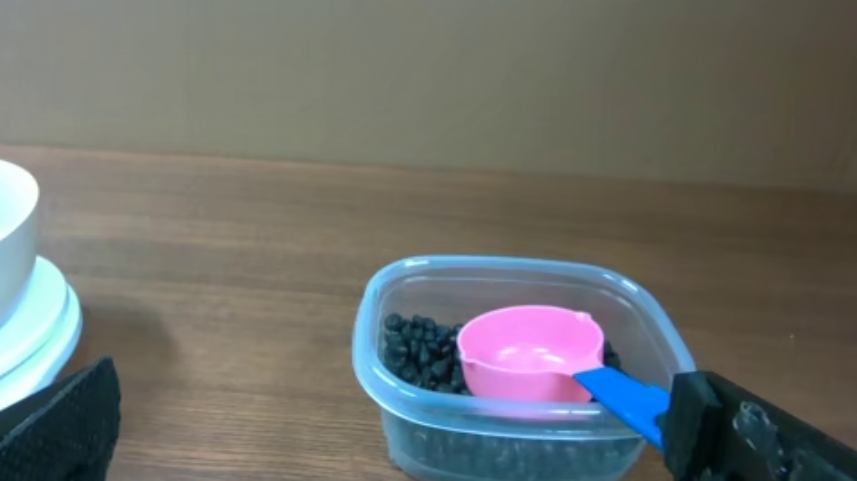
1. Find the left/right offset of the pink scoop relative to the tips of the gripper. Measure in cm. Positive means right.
7.0
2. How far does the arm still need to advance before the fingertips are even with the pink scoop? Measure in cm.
18.9
